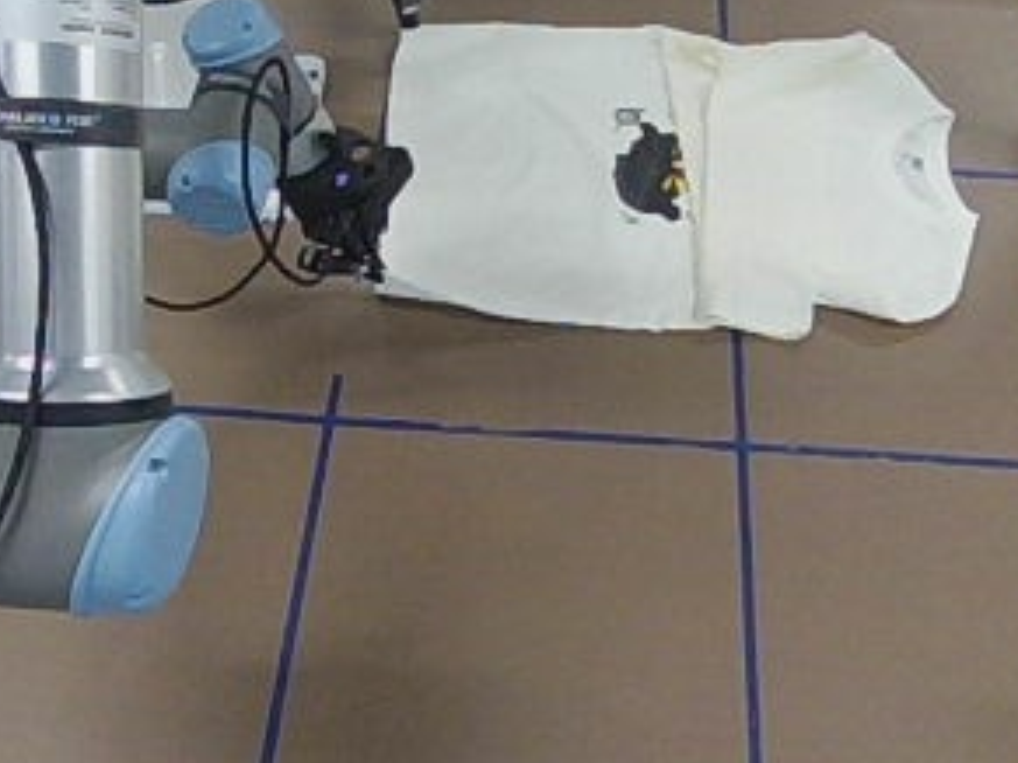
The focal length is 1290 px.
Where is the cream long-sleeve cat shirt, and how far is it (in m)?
(585, 176), 1.453 m
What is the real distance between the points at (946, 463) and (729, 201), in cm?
39.1
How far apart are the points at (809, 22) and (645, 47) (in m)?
0.222
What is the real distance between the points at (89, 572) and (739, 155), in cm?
99.9
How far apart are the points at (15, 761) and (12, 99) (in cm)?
59.8
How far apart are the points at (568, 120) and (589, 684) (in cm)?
71.5
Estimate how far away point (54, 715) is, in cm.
107.8
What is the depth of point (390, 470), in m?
1.218
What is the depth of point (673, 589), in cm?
115.1
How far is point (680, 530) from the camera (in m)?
1.186
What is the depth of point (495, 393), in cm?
127.8
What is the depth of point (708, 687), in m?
1.096
